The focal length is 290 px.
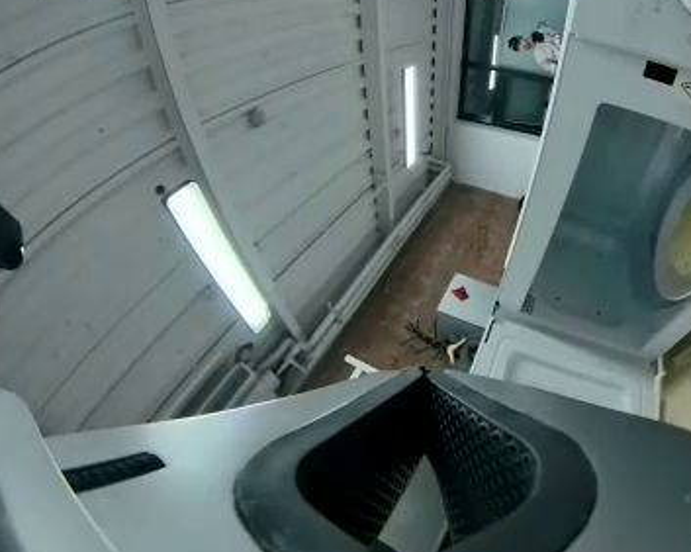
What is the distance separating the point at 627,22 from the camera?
7.3 cm

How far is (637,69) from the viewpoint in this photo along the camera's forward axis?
99 millimetres

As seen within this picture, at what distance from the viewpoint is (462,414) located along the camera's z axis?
0.084 meters

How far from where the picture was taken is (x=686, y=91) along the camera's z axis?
8.4 cm

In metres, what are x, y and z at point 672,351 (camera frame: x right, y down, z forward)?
(0.414, 0.126, 0.242)

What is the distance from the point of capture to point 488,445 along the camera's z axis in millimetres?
72

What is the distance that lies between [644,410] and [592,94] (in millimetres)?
393

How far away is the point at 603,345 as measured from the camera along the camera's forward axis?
0.993ft

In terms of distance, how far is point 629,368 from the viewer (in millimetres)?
278

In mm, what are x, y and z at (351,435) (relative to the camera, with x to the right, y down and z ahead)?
(0, 43, 78)

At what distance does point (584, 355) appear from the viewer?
1.014 feet

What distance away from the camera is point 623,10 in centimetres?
7.0

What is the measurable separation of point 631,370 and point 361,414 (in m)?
0.424

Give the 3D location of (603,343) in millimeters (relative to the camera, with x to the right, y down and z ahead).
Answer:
(337, 108, 303)
